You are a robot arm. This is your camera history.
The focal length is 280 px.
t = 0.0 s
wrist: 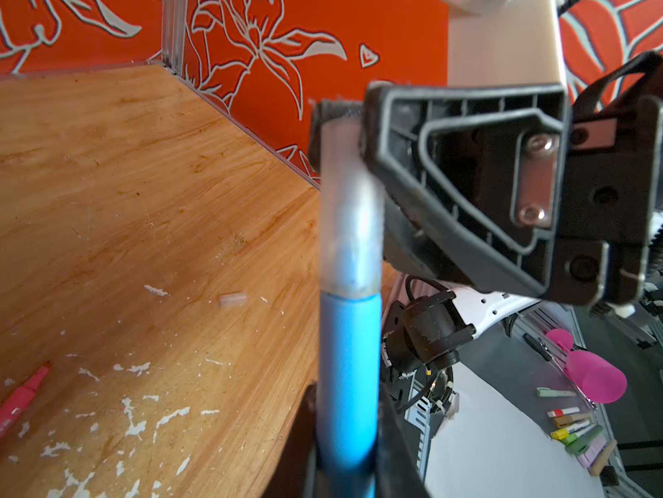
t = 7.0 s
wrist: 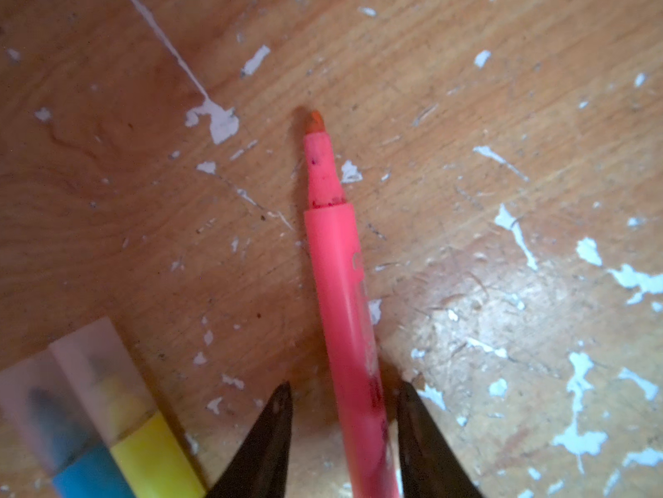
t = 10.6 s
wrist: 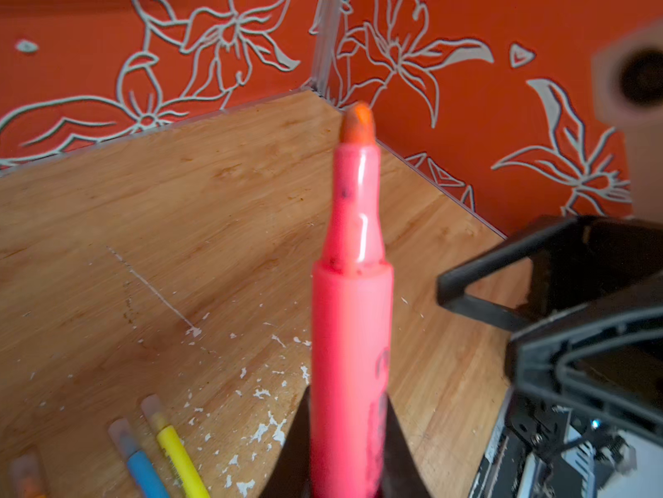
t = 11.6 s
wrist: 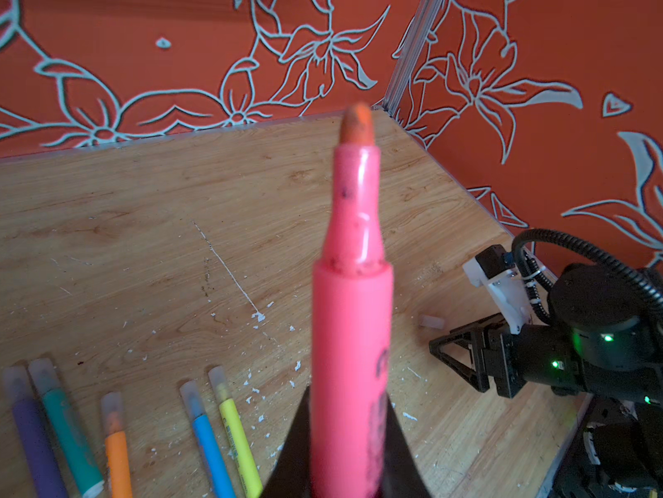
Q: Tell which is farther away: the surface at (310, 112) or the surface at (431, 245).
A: The surface at (310, 112).
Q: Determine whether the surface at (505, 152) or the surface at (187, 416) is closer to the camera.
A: The surface at (187, 416).
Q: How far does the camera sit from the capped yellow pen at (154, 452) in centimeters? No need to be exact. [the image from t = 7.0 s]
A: Approximately 9 centimetres.
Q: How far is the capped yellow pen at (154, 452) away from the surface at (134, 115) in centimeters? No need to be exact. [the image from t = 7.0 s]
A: Approximately 10 centimetres.
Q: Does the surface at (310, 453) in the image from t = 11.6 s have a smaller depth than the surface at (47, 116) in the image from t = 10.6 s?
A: Yes.
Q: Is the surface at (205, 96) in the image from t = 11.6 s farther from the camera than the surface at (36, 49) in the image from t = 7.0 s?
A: Yes.
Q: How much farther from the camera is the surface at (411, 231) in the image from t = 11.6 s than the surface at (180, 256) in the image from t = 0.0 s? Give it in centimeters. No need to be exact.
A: 13 centimetres.
